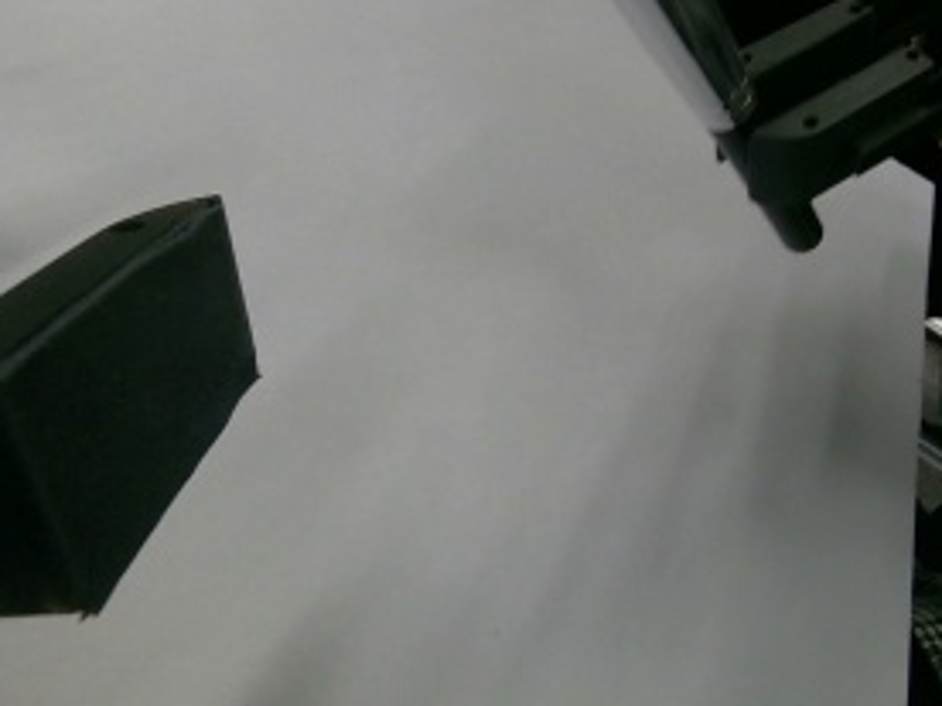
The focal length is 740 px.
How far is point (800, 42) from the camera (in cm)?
16.2
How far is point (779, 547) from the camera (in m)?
0.234
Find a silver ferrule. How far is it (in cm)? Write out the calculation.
Pixel: (670, 8)
Endpoints: (656, 59), (721, 21)
Size in the image = sqrt((721 - 656)**2 + (59 - 21)**2) = 75 px
Real size ~ 1.2 cm
Depth = focal length * real size / size in the image = 740 * 1.2 / 75 = 11.8 cm
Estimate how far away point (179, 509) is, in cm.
16.9
